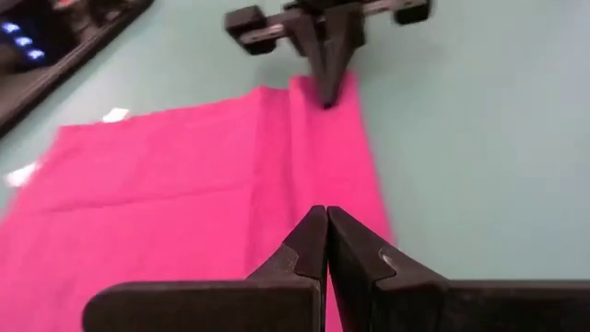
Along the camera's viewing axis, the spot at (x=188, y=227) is 225 millimeters out.
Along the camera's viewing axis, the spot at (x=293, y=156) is 247 millimeters out.
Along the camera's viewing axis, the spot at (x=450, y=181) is 215 millimeters out.
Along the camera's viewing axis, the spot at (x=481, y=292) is 35 millimeters out.
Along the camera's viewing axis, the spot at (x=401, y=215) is 201 millimeters out.
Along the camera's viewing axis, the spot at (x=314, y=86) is 300 millimeters out.
